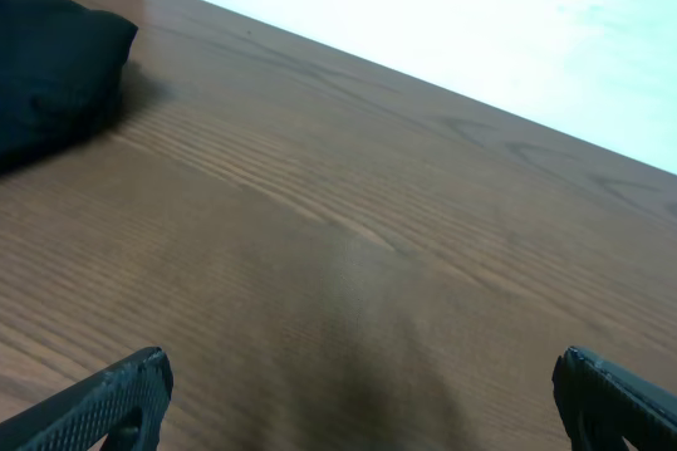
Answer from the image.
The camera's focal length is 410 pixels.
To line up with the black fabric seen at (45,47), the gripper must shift left.
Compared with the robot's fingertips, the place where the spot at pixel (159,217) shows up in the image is higher.
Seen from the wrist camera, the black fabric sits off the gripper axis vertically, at 6.0 cm up.
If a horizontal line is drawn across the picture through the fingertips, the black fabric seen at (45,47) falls above it.
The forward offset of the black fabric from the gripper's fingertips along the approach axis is 25.1 cm.
